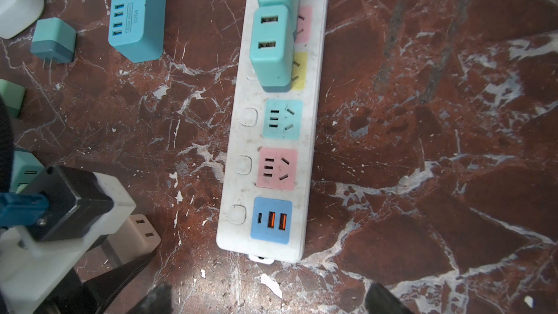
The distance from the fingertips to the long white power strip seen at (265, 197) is 3.7 in.
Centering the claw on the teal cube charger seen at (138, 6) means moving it 5.6 in left and 5.5 in up.
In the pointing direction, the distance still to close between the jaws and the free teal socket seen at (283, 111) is 5.1 in.
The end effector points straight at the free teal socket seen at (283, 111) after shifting 0.7 in right and 2.0 in up.
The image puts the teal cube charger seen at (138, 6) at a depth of 9.3 in.
